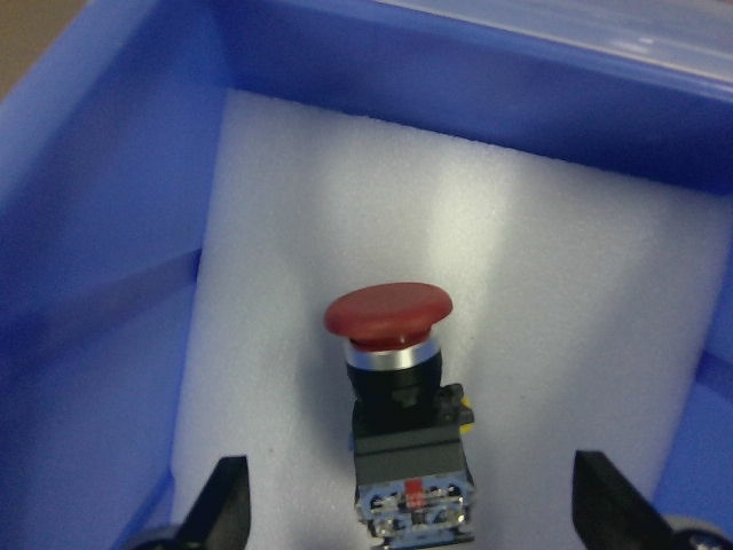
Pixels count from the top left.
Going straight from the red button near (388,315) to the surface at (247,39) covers 3 inches.
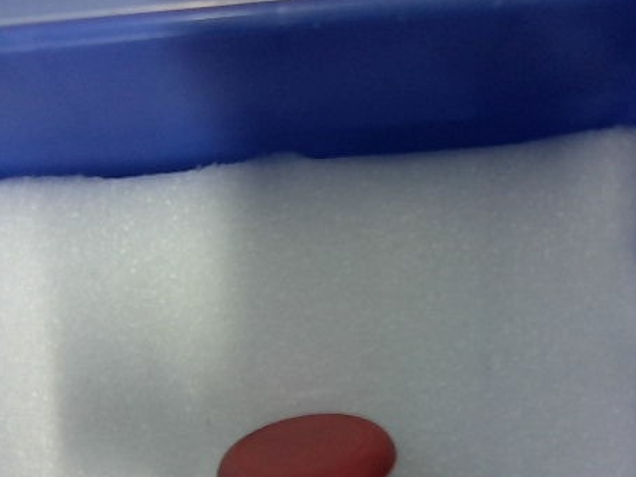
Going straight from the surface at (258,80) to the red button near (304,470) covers 3 inches.
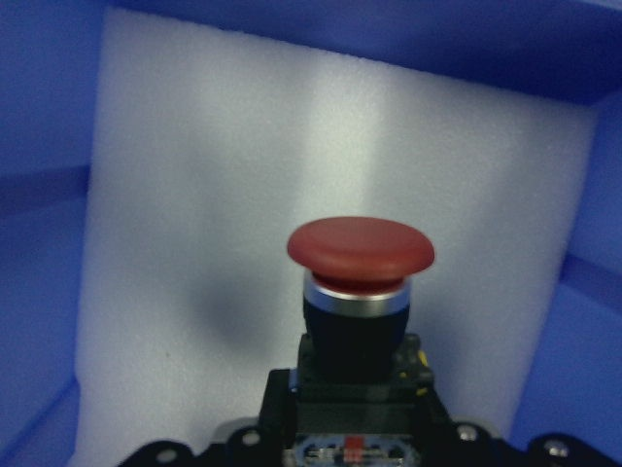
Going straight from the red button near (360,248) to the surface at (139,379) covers 4 inches.
